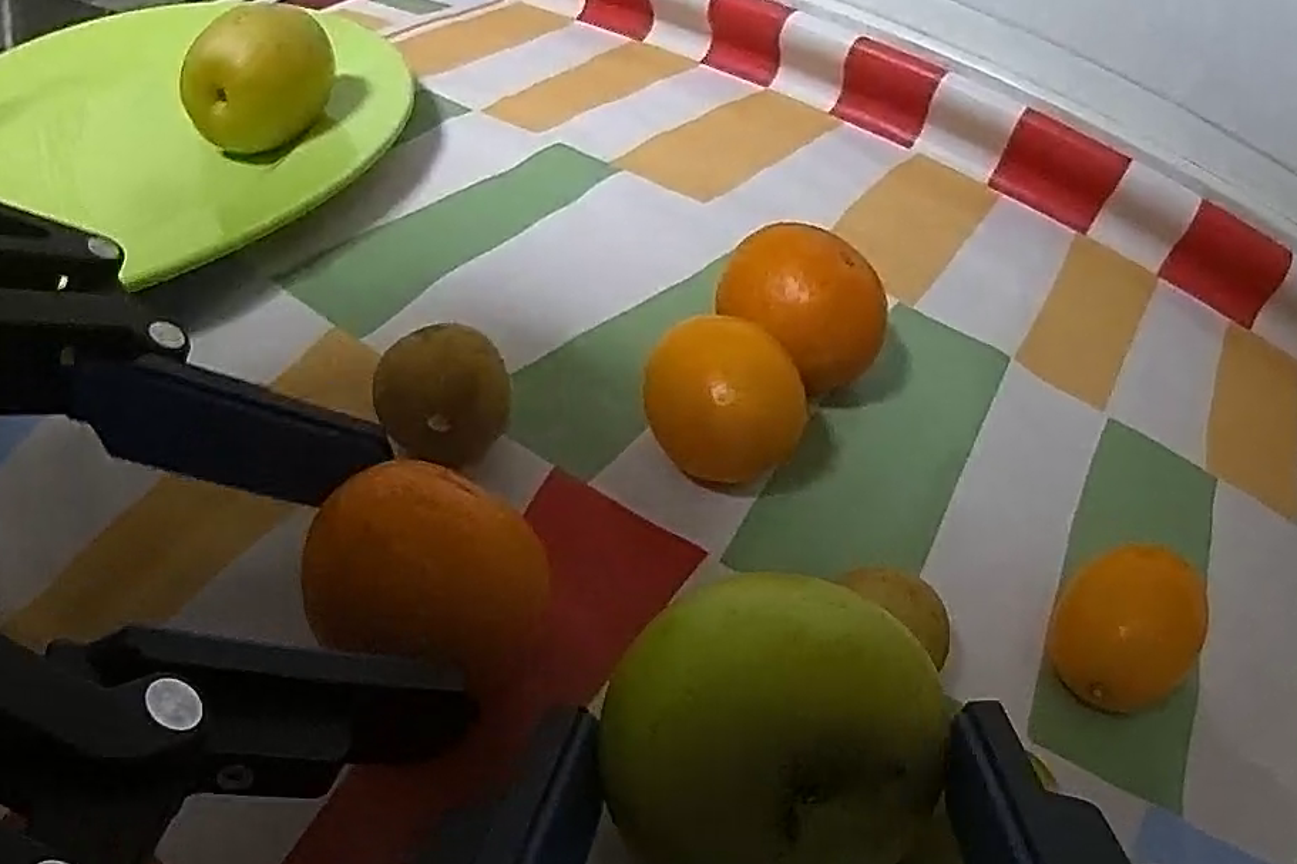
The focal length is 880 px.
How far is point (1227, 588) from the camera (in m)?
0.20
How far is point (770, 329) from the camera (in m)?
0.19
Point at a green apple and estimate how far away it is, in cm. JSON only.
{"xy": [772, 743], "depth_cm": 10.0}
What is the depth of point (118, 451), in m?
0.11
